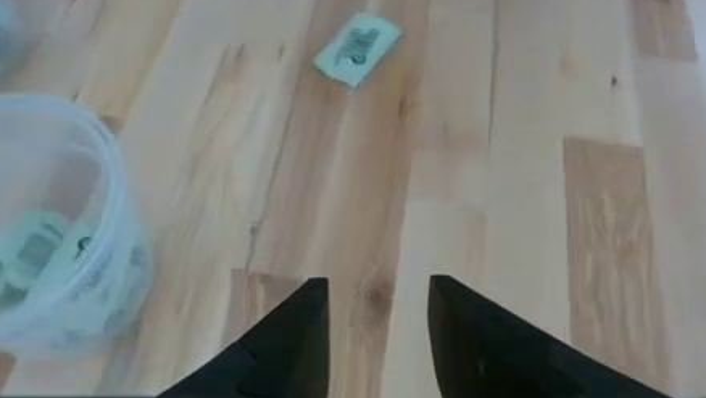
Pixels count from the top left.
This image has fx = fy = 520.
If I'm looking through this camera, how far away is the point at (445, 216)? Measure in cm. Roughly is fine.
28 centimeters.

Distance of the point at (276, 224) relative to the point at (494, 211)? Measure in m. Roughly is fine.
0.12 meters.

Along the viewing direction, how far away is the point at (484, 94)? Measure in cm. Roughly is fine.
33 centimeters.

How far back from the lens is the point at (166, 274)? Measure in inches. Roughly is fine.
10 inches.

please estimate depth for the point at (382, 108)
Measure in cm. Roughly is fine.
32 centimeters.

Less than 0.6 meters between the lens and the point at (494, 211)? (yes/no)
Yes.

